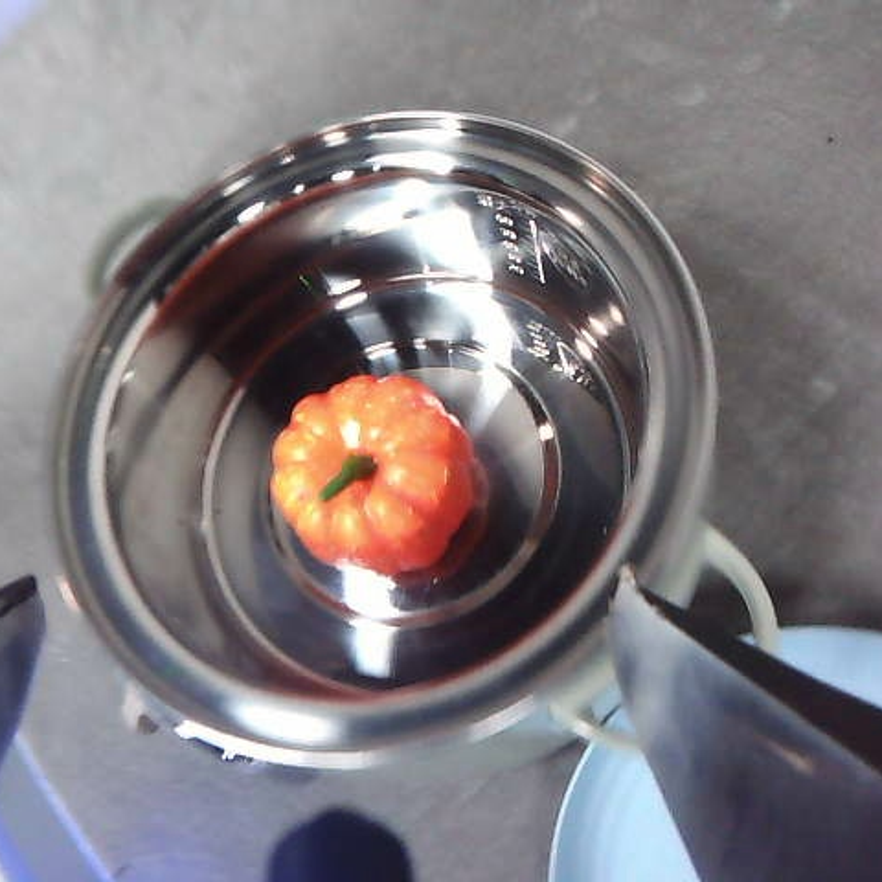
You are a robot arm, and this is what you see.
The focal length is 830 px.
(1) How far does the hand have to reach forward to get level with the pumpkin at pixel <372, 471> in inches?
Solution: 6.5 inches
(2) Tell me which way, left or right, the TCP should go for the pumpkin at pixel <372, 471>.
Solution: right
